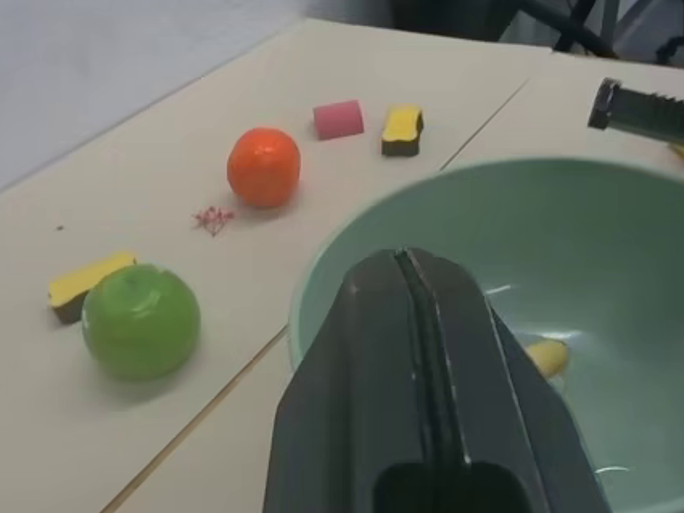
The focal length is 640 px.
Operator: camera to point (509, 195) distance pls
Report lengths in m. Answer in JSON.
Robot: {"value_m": 0.229}
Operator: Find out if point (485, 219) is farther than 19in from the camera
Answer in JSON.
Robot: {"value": false}
